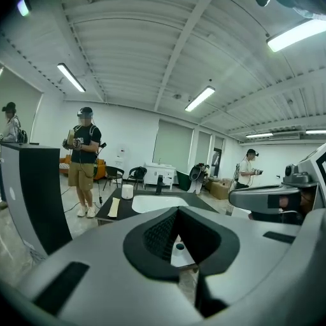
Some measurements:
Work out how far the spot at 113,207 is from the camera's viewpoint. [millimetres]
535 mm.
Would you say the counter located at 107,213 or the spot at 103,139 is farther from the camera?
The spot at 103,139.
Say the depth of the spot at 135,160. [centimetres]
343.6 cm.
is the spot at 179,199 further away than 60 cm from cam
Yes.
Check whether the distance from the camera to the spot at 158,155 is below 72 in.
No.
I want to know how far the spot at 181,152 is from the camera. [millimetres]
3952 mm.
